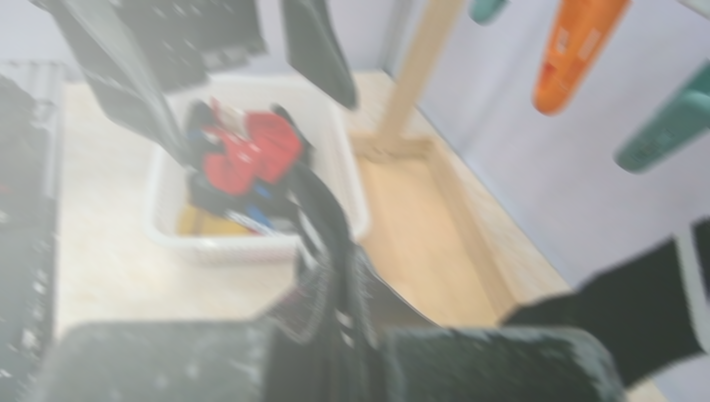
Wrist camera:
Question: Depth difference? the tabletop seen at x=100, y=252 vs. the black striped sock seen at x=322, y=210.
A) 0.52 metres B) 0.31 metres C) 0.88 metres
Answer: B

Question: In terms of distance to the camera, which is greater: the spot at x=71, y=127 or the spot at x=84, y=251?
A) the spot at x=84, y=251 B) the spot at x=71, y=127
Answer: B

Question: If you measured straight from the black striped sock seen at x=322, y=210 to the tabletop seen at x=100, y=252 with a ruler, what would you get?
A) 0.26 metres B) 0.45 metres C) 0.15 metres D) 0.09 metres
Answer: B

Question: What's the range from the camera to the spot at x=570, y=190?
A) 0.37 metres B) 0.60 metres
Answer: B

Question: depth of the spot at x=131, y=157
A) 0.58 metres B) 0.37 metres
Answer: A

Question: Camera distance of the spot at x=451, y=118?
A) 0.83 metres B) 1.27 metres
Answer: A

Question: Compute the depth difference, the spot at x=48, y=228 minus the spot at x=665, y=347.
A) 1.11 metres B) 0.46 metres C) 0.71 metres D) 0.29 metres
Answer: D

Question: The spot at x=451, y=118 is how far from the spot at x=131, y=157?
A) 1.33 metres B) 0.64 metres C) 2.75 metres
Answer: B

